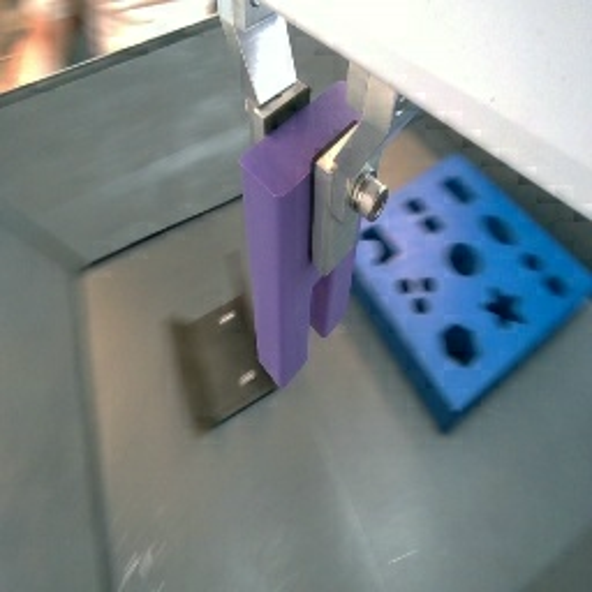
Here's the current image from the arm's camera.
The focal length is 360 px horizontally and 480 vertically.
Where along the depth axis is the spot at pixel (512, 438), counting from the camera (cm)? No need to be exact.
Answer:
40 centimetres.
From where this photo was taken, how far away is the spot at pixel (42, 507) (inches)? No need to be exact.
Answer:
14 inches.
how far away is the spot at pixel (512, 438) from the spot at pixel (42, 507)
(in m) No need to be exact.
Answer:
0.50 metres.
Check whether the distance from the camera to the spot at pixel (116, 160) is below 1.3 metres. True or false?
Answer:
True.
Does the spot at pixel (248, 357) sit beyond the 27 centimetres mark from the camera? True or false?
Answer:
True.
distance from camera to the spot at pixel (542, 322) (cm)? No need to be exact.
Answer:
41 centimetres.
